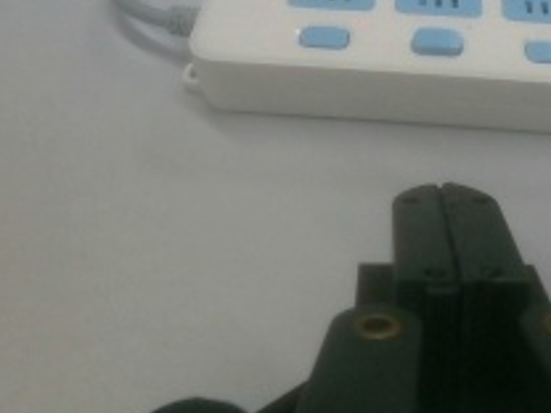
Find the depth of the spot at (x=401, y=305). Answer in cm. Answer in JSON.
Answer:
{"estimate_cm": 8.1}
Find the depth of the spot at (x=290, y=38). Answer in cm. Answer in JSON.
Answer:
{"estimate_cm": 21.6}
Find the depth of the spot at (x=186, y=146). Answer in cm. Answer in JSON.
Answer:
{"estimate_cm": 23.1}
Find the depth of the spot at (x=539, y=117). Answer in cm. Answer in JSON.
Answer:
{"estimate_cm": 20.5}
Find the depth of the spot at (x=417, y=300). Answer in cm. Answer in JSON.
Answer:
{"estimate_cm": 8.0}
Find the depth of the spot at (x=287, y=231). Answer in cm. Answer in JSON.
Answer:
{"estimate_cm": 20.4}
